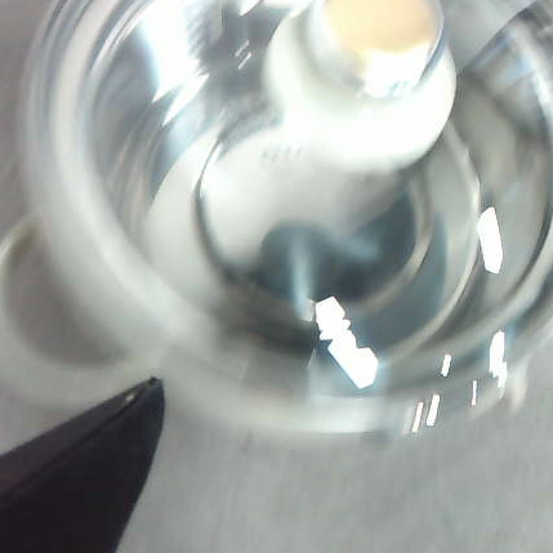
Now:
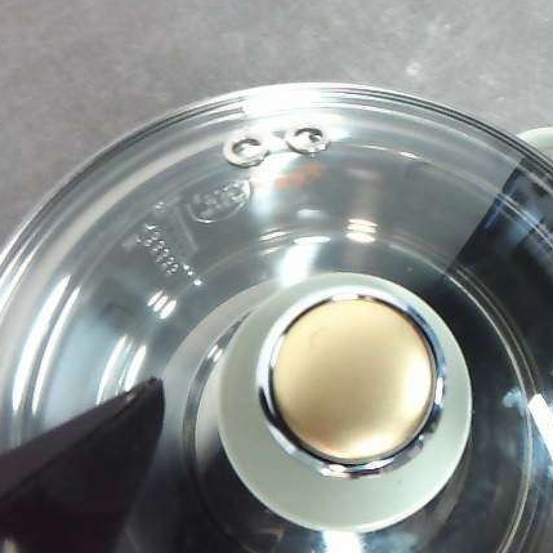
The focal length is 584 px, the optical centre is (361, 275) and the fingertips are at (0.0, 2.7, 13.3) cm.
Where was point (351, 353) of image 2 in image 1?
out of view
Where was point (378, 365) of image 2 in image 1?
[400, 5]
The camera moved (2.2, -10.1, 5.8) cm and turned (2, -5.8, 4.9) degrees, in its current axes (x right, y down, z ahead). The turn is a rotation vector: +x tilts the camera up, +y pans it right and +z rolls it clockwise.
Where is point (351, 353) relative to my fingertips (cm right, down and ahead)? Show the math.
Same point in image 1: out of view, so can't triangulate
Estimated depth ≈ 14.0 cm
Right of the camera = (x - centre x) * depth / focal length = (351 - 361) * 14.0 / 584 = -0.2 cm
Down from the camera = (y - centre y) * depth / focal length = (353 - 275) * 14.0 / 584 = 1.9 cm
Offset = (right, down, depth) - fingertips = (-0.2, 1.9, 14.0) - (0.0, 2.7, 13.3) = (-0.2, -0.8, 0.7) cm
Between the fingers? maybe
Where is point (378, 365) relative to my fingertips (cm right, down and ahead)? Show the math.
Same point in image 1: (400, 5)
Lens distortion: small
With the camera's turn undone = (400, 5) rotated by (-2, 5.8, -4.9) degrees = (436, 22)
Shift in y = 22 - 365 = -343 px
Pixels from centre = 22 - 275 = -253 px
Depth = (focal length * move down - pixels from centre * move ahead) / shift = (584 * (-10.1) - (-253) * 5.8) / (-343) = (-5898.4 - (-1467.4)) / (-343) = -4431 / (-343) = 12.9 cm
Right of the camera = (x - centre x) * depth / focal length = (378 - 361) * 12.9 / 584 = 0.4 cm
Down from the camera = (y - centre y) * depth / focal length = (365 - 275) * 12.9 / 584 = 2.0 cm
Offset = (right, down, depth) - fingertips = (0.4, 2.0, 12.9) - (0.0, 2.7, 13.3) = (0.4, -0.7, -0.4) cm
Between the fingers? yes
